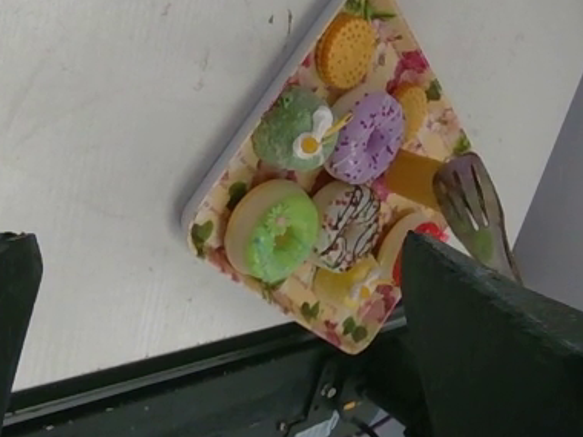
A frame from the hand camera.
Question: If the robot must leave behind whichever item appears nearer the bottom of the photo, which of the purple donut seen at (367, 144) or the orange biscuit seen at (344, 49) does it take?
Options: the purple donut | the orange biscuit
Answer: the orange biscuit

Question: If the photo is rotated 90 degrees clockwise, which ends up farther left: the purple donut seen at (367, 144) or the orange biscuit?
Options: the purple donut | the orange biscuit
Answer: the purple donut

